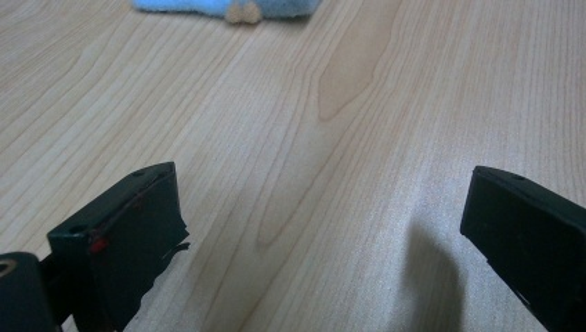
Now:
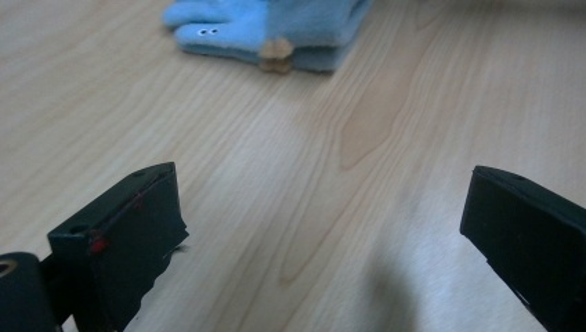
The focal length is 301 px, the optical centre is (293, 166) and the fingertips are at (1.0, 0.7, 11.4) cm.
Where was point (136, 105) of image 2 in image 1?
[88, 70]
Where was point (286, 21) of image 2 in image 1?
out of view
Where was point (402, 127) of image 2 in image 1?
[386, 72]
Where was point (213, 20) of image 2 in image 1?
out of view
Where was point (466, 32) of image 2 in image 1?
out of view
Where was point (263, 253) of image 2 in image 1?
[237, 218]
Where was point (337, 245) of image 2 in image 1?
[319, 202]
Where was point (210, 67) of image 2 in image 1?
[170, 23]
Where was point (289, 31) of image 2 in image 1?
out of view
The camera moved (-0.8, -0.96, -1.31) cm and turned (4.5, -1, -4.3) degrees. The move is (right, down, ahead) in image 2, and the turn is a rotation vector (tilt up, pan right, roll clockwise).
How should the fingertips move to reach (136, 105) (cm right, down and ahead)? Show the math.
In image 1: (88, 70)
Lens distortion: small
With the camera's turn undone = (88, 70) rotated by (-4.5, 1, 4.3) degrees = (107, 82)
Disparity in x = 107 - 136 = -29 px
Pixels from centre = 107 - 293 = -186 px
Depth = (focal length × move right - pixels from centre × move ahead) / disparity = (301 × (-0.8) - (-186) × (-1.31)) / (-29) = (-240.8 - 243.66) / (-29) = -484.46 / (-29) = 16.7 cm
Right of the camera = (x - centre x) × depth / focal length = (136 - 293) × 16.7 / 301 = -8.7 cm
Down from the camera = (y - centre y) × depth / focal length = (105 - 166) × 16.7 / 301 = -3.4 cm
From the fingertips = (right, down, depth) - fingertips = (-8.7, -3.4, 16.7) - (1.0, 0.7, 11.4) = (-9.7, -4.1, 5.3) cm
Between the fingers? no
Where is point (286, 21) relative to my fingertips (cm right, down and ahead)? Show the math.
In image 1: out of view, so can't triangulate
Depth by eye ≈ 16.0 cm
Right of the camera = (x - centre x) × depth / focal length = (286 - 293) × 16.0 / 301 = -0.4 cm
Down from the camera = (y - centre y) × depth / focal length = (21 - 166) × 16.0 / 301 = -7.7 cm
From the fingertips = (right, down, depth) - fingertips = (-0.4, -7.7, 16.0) - (1.0, 0.7, 11.4) = (-1.4, -8.4, 4.6) cm
Between the fingers? no
